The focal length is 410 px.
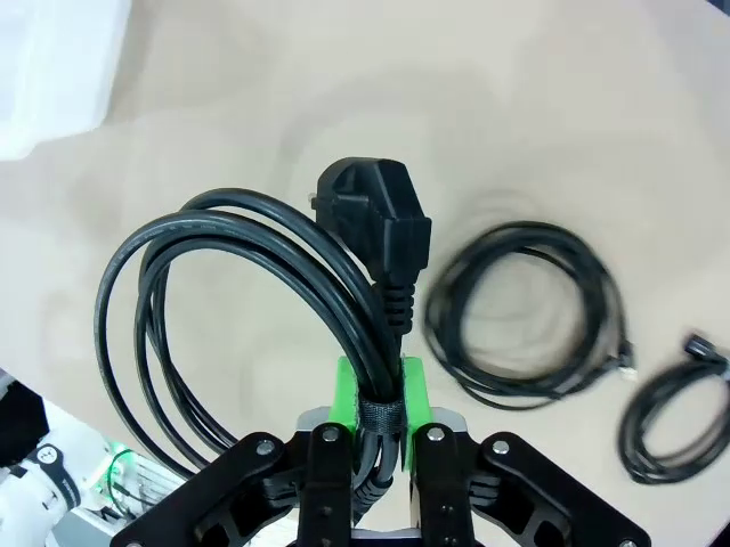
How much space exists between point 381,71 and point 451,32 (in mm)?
57

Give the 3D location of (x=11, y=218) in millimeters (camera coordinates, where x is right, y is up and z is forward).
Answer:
(-408, 75, 343)

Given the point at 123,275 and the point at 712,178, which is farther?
the point at 123,275

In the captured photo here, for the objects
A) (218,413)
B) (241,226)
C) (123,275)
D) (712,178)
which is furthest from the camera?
(218,413)

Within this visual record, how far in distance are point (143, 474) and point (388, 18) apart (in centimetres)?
78.7

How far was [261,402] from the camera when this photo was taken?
0.350 metres

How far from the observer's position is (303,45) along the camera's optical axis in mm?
259

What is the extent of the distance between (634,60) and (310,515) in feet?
1.086

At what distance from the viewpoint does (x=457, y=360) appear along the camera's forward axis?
0.297m

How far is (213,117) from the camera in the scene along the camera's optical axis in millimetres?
283

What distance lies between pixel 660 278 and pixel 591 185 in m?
0.098

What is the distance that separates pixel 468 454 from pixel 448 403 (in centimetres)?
23.6

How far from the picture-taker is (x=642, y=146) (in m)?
0.242

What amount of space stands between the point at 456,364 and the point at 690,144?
0.255m

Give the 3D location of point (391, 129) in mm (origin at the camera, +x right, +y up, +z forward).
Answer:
(17, 105, 269)

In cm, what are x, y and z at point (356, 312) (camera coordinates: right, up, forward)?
(-0.3, -0.9, 12.8)

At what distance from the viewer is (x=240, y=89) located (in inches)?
10.80

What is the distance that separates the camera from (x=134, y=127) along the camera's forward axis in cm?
29.3

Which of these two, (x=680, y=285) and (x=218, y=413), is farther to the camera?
(x=218, y=413)

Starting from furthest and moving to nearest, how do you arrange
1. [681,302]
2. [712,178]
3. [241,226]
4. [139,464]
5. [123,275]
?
[139,464]
[123,275]
[681,302]
[712,178]
[241,226]

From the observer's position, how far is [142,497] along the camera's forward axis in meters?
0.623

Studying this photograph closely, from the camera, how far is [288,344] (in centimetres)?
32.8
